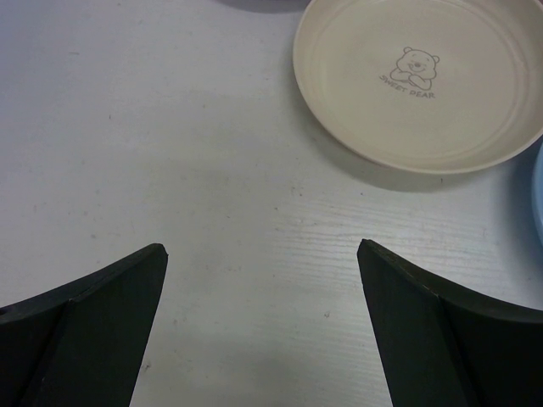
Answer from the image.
Compared with point [69, 72], is point [441, 170] closer to the camera? yes
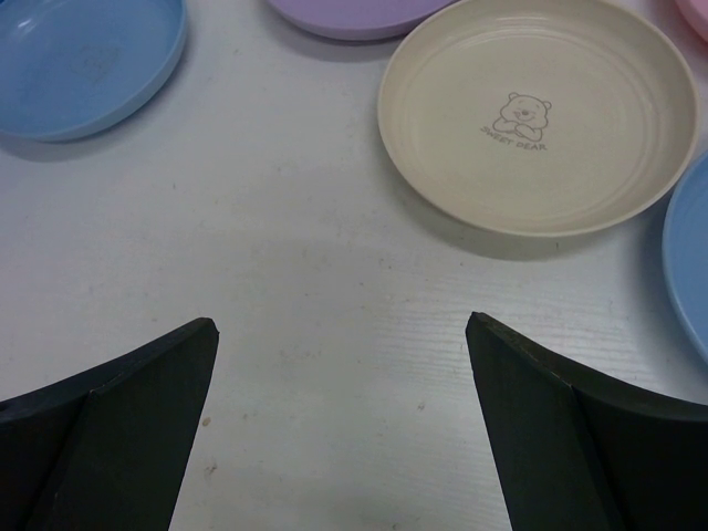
Compared with point [570, 483], is point [685, 219] closer to the camera? no
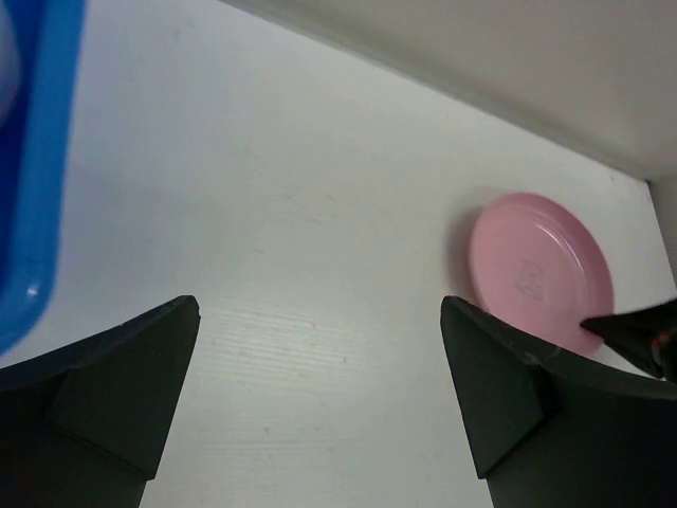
Compared with point [297, 161], is the pink plate at [534, 265] closer to the camera? no
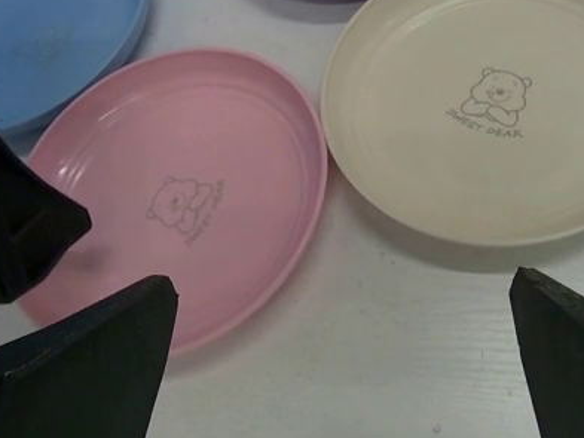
Compared with point [448, 416], is point [366, 34] closer to the camera? no
